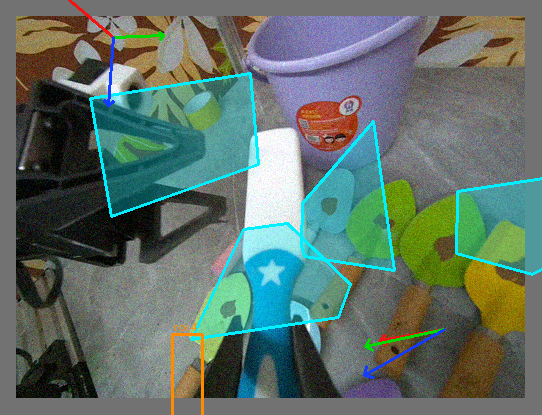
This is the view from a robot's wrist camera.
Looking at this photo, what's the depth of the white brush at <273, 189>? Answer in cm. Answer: 12.4
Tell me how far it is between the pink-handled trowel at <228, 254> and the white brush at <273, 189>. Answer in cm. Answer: 20.5
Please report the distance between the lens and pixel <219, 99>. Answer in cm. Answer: 68.1
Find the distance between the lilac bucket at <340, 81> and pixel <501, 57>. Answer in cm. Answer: 37.2
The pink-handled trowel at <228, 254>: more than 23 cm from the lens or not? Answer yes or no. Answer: yes
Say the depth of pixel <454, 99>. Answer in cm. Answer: 34.8
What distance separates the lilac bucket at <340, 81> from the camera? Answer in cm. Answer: 21.5
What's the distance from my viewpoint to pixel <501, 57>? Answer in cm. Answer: 37.1
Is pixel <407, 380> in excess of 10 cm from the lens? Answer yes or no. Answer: yes
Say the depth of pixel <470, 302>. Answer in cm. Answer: 21.4
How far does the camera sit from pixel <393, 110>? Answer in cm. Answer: 26.8
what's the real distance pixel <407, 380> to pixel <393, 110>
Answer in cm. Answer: 26.8
